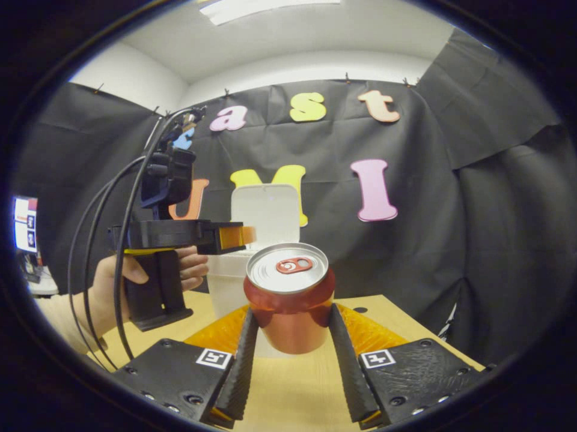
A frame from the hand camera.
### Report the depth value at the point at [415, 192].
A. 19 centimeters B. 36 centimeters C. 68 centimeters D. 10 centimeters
C

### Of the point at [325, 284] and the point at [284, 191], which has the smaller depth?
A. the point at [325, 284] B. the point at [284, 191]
A

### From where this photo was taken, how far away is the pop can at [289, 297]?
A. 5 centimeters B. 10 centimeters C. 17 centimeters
B

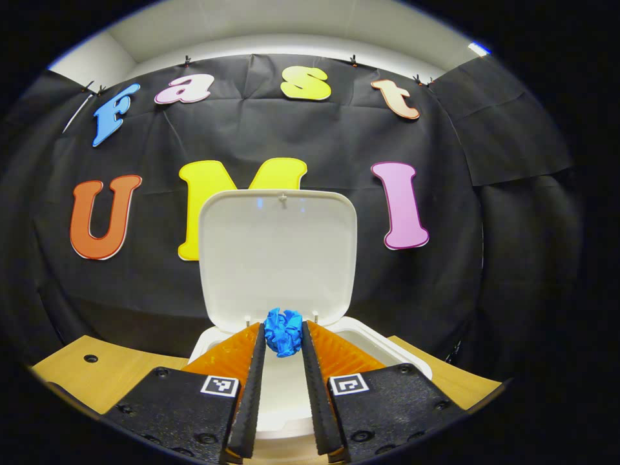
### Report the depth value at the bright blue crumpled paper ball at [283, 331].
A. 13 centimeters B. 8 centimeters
A

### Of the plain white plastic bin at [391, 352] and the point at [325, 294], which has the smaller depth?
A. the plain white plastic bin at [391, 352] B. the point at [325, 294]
A

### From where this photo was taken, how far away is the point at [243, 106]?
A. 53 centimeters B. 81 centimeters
A

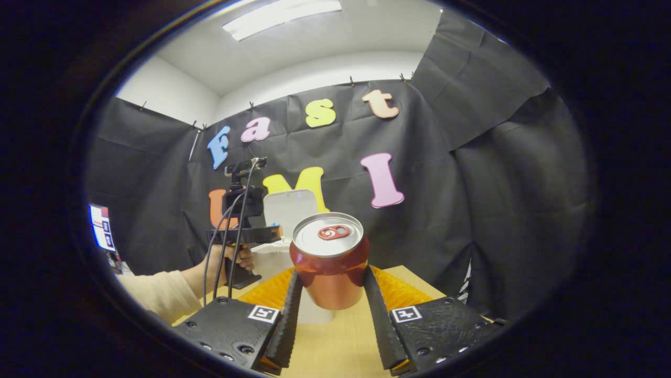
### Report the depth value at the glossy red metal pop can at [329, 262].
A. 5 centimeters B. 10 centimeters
B

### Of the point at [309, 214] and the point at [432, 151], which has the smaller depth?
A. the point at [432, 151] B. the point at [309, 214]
B

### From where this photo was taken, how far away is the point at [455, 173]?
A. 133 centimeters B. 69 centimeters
B

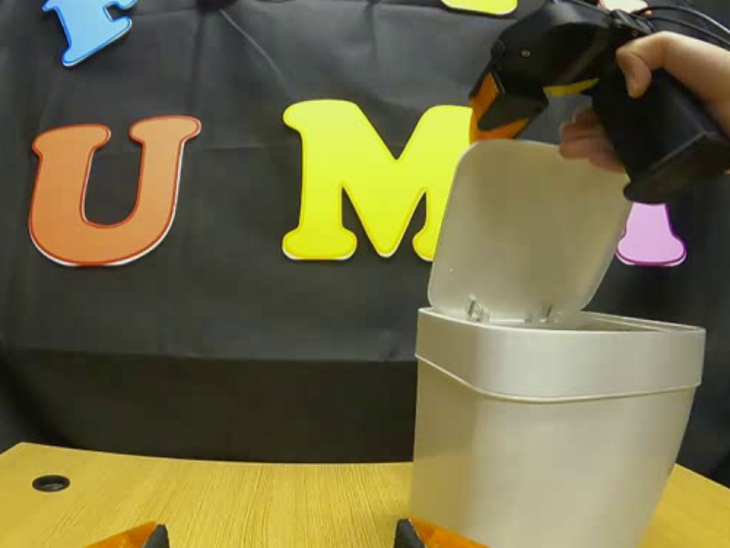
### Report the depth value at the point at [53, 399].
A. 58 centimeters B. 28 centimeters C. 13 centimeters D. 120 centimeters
A

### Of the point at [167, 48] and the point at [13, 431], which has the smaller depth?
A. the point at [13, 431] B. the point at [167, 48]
A

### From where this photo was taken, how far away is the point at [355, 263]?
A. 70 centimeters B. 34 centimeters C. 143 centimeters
A

